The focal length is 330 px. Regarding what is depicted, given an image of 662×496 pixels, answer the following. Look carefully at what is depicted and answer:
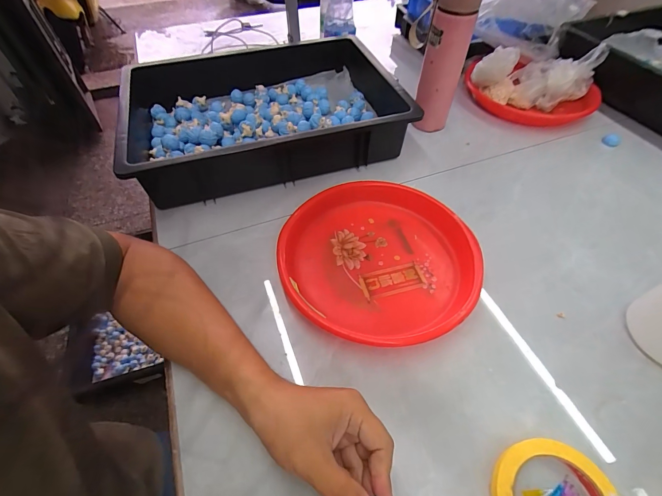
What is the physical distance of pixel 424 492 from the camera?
29.7 centimetres

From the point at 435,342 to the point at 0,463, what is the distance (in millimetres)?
380

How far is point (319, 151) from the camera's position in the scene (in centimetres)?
50.3

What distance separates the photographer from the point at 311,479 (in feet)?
0.816

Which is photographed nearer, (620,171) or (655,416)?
(655,416)

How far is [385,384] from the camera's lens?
0.358 metres

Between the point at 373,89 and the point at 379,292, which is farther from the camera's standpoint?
the point at 373,89

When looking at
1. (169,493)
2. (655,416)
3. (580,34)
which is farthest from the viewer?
(580,34)

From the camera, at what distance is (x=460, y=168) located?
569mm

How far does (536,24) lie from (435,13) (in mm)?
364

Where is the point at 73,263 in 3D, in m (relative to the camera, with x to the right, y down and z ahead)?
(-0.230, 0.014, 0.293)

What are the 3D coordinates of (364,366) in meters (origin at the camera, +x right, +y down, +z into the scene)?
(0.037, 0.133, 0.368)

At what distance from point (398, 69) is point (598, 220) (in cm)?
65.9

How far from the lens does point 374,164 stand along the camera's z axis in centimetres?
57.2

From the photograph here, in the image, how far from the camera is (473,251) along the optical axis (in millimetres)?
417

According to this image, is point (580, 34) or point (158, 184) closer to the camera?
point (158, 184)

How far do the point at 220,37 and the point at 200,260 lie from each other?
2.377ft

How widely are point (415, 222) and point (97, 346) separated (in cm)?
115.5

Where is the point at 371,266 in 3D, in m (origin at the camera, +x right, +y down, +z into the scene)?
(0.055, 0.025, 0.443)

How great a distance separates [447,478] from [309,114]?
1.831ft

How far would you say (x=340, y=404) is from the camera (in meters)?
0.276

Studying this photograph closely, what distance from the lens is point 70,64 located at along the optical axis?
5.433ft

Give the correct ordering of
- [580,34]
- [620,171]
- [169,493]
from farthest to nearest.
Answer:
[580,34] > [620,171] > [169,493]
